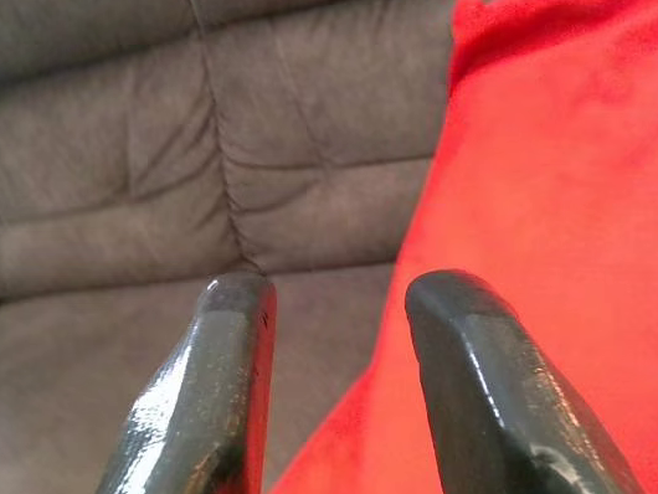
Q: What's the as-the-crow-flies distance from pixel column 144, row 37 to pixel column 477, row 113?
(a) 1155mm
(b) 689mm
(c) 411mm
(d) 246mm
A: c
Q: What's the as-the-crow-flies distance from pixel column 170, row 88 to pixel column 267, row 103?
(a) 33mm
(b) 67mm
(c) 17mm
(d) 133mm
A: d
Q: What's the as-the-crow-flies distance from pixel column 447, row 11 to pixel column 461, row 371?
(a) 531mm
(b) 50mm
(c) 242mm
(d) 110mm
A: a
Q: At what distance from the camera does pixel column 144, row 37 appear?
(a) 192mm
(b) 283mm
(c) 417mm
(d) 615mm
A: d
Q: Tell me how much more distant pixel column 34, row 363 is than pixel column 477, row 113.
(a) 196mm
(b) 124mm
A: b
Q: Tell me if pixel column 170, row 88 is beyond 810mm from the camera.
(a) Yes
(b) No
A: b
Q: Estimate the camera's range to pixel column 447, row 11.
(a) 523mm
(b) 734mm
A: a
Q: Need depth of pixel column 267, row 103 from the camera.
(a) 598mm
(b) 273mm
(c) 1311mm
A: a
